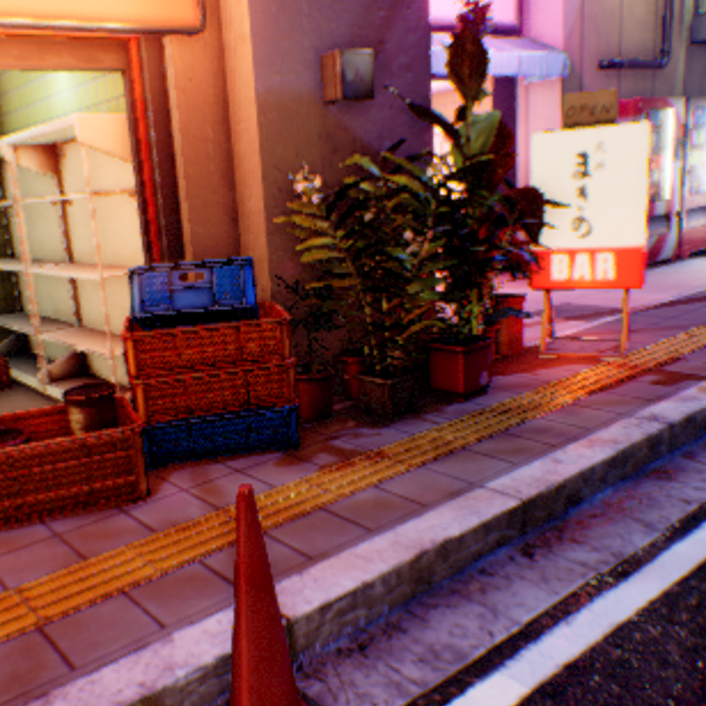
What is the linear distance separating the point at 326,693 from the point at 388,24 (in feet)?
14.1

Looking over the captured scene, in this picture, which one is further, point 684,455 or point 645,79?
point 645,79

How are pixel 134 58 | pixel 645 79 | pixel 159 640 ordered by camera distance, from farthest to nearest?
pixel 645 79
pixel 134 58
pixel 159 640

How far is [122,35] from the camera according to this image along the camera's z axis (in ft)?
13.4

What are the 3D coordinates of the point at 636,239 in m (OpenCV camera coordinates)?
(2.02, -0.83, 5.80)

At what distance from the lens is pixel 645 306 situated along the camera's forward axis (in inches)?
307

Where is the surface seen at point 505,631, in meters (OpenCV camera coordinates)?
(0.55, 1.05, 2.86)

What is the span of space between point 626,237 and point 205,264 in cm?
351

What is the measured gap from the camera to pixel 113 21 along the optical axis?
3.97 meters

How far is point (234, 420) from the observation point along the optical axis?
4101 millimetres

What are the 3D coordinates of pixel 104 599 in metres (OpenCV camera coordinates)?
(-0.97, 0.95, 2.70)

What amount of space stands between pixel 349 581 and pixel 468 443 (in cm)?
158

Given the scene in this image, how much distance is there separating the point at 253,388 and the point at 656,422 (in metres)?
2.29

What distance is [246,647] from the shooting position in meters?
2.14

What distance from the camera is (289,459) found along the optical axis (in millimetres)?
4073

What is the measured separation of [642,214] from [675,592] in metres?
3.37

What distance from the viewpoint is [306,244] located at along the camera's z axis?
4.43m

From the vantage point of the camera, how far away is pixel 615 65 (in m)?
10.3

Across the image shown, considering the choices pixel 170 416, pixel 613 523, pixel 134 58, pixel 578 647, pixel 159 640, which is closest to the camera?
pixel 159 640

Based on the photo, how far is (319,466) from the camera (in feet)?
13.0

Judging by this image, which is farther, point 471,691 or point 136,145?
point 136,145

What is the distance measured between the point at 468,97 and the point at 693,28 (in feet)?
28.0

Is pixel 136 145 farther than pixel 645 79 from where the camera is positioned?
No
